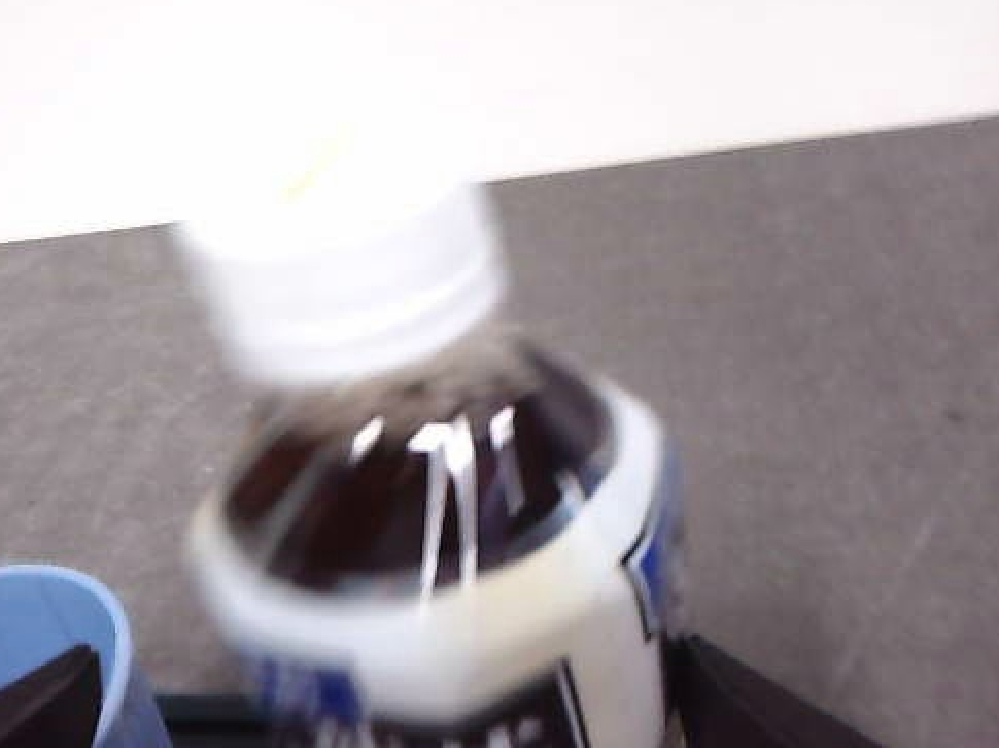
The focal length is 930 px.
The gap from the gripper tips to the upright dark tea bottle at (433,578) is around 34 mm.
